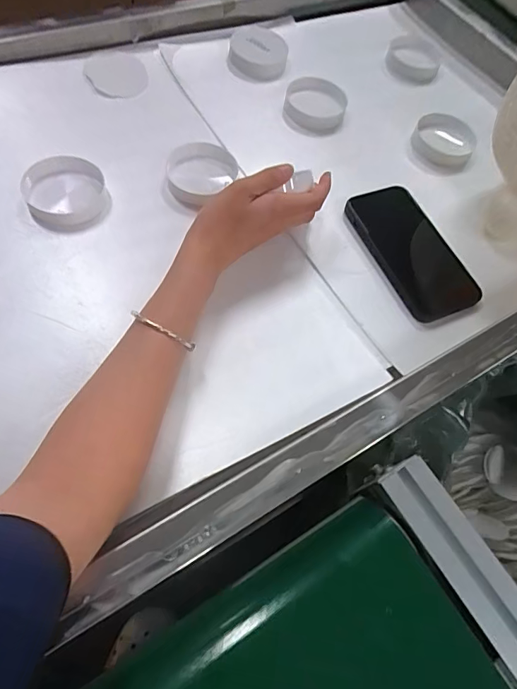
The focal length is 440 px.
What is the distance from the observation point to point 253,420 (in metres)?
0.357

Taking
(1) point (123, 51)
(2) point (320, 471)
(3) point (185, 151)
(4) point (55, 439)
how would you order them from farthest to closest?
(1) point (123, 51) → (3) point (185, 151) → (2) point (320, 471) → (4) point (55, 439)

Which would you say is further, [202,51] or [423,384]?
[202,51]

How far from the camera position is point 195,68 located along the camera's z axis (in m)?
0.551

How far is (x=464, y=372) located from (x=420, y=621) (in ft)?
1.431

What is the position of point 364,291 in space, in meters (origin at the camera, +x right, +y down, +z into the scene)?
(0.106, -0.053, 0.442)

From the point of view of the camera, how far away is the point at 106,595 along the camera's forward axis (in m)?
0.262

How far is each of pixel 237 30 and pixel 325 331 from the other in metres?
0.439

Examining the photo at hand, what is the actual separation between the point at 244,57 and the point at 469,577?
613mm

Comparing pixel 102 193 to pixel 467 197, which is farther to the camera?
pixel 467 197

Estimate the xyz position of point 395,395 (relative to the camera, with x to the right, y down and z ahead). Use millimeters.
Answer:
(108, 40, 346)

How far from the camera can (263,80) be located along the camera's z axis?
57.2 centimetres

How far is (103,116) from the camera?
1.723 ft

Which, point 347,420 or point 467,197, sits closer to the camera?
point 347,420

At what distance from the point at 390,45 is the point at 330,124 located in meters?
0.197

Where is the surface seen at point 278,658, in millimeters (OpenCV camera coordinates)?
(28, 436, 611)

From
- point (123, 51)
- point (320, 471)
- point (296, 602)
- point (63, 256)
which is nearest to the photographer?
point (320, 471)

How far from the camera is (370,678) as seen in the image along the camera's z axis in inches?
23.10

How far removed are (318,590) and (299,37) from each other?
2.582 ft

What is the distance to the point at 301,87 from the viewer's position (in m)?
0.561

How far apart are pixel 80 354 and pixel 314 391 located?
0.661 ft

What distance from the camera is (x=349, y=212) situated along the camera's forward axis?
472mm

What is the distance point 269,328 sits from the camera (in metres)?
0.410
